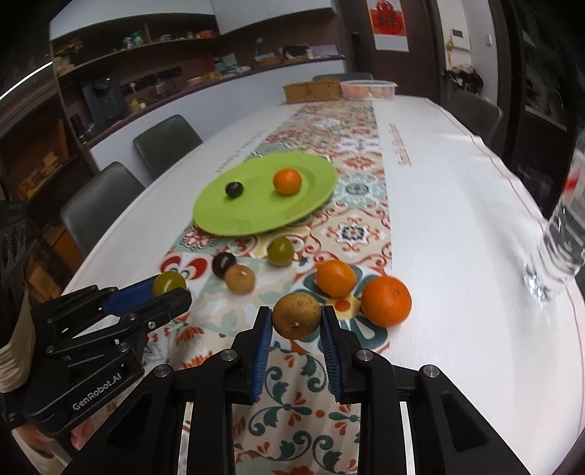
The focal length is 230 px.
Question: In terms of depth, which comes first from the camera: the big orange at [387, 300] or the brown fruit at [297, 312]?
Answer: The brown fruit

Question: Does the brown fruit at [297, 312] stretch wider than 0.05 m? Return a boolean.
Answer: False

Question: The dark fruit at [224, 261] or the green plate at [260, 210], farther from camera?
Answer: The green plate

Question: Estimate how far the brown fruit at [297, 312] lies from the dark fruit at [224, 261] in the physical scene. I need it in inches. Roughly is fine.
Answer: Around 5 in

